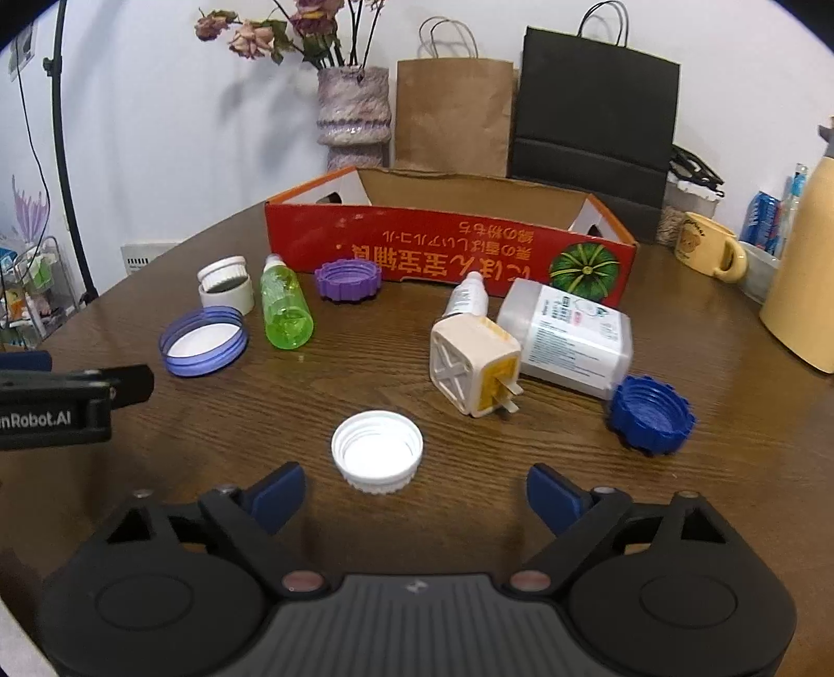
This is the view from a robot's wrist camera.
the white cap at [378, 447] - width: 4.0 cm
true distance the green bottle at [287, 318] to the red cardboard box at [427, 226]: 13.4 cm
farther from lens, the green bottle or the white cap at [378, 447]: The green bottle
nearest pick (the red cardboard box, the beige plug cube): The beige plug cube
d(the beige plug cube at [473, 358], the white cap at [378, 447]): 6.2 cm
